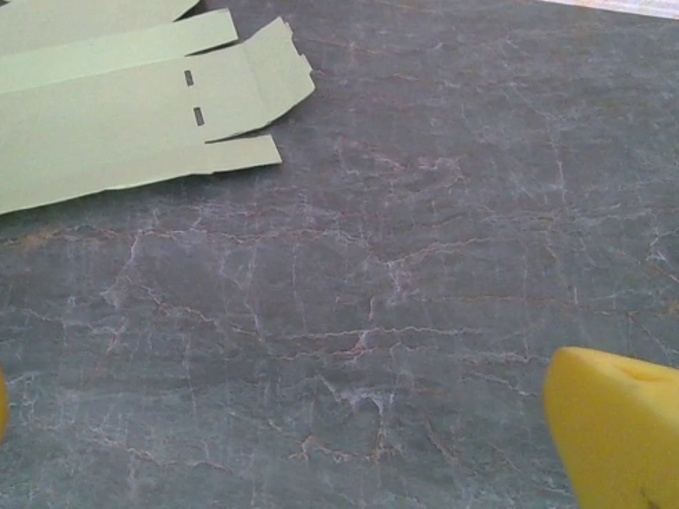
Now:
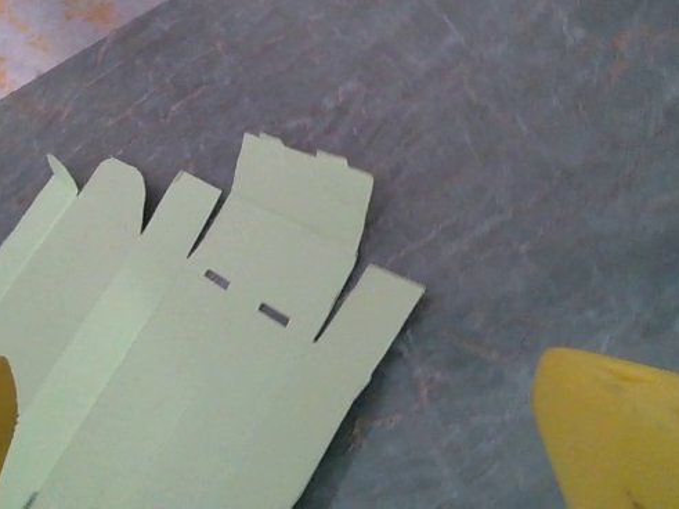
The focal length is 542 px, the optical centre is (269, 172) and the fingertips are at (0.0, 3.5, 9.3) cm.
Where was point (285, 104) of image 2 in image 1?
[385, 138]
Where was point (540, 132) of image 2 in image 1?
[586, 310]
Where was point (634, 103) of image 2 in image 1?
[673, 342]
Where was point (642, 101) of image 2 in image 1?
out of view
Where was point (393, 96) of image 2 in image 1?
[481, 196]
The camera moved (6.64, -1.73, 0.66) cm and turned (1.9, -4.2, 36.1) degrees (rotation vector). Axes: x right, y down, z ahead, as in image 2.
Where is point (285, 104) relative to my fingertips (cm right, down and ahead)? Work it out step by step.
Match in image 1: (385, 138)
Lens distortion: small
With the camera's turn undone = (385, 138) rotated by (-1.9, 4.2, -36.1) degrees = (386, 80)
Shift in x = 386 − 285 = 101 px
Pixels from centre = 386 − 269 = 117 px
Depth = (focal length × move right − pixels from centre × move ahead) ÷ shift = (542 × 6.64 − 117 × 0.66) ÷ 101 = (3598.88 − 77.22) ÷ 101 = 3521.66 ÷ 101 = 34.9 cm
Right of the camera = (x − centre x) × depth ÷ focal length = (285 − 269) × 34.9 ÷ 542 = 1.0 cm
Down from the camera = (y − centre y) × depth ÷ focal length = (104 − 172) × 34.9 ÷ 542 = -4.4 cm
Offset = (right, down, depth) − fingertips = (1.0, -4.4, 34.9) − (0.0, 3.5, 9.3) = (1.0, -7.9, 25.6) cm
Between the fingers? no
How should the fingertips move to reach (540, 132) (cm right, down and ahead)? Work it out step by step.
Match in image 1: (586, 310)
Lens distortion: small
With the camera's turn undone = (586, 310) rotated by (-1.9, 4.2, -36.1) degrees = (668, 97)
Shift in x = 668 − 540 = 128 px
Pixels from centre = 668 − 269 = 399 px
Depth = (focal length × move right − pixels from centre × move ahead) ÷ shift = (542 × 6.64 − 399 × 0.66) ÷ 128 = (3598.88 − 263.34) ÷ 128 = 3335.54 ÷ 128 = 26.1 cm
Right of the camera = (x − centre x) × depth ÷ focal length = (540 − 269) × 26.1 ÷ 542 = 13.1 cm
Down from the camera = (y − centre y) × depth ÷ focal length = (132 − 172) × 26.1 ÷ 542 = -1.9 cm
Offset = (right, down, depth) − fingertips = (13.1, -1.9, 26.1) − (0.0, 3.5, 9.3) = (13.1, -5.4, 16.8) cm
Between the fingers? no
